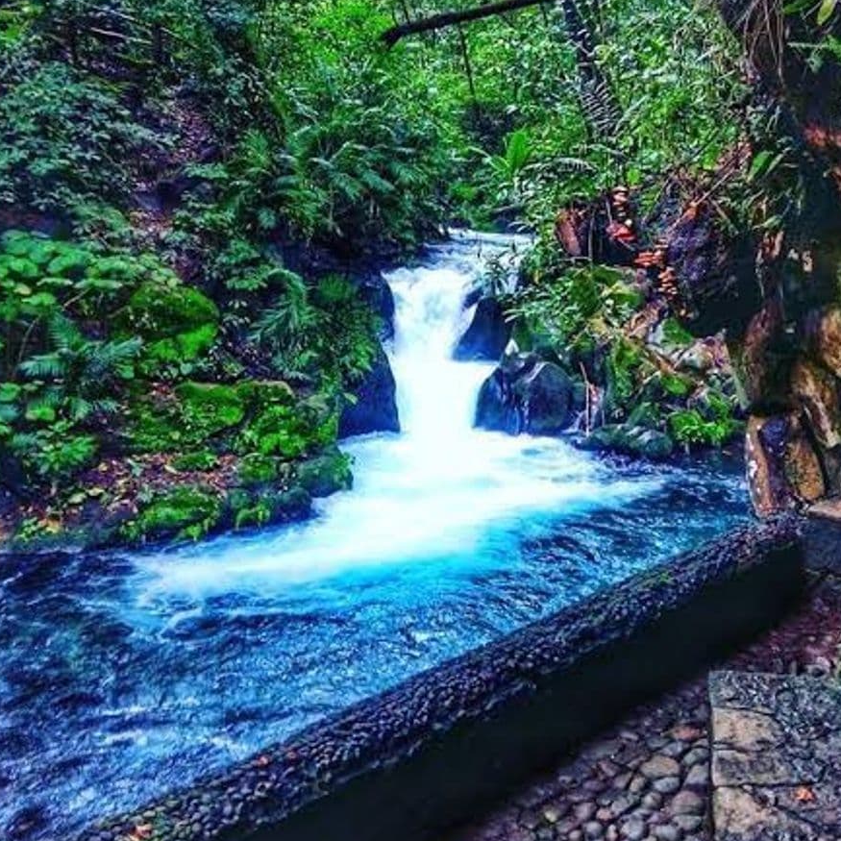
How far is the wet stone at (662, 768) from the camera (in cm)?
332.9
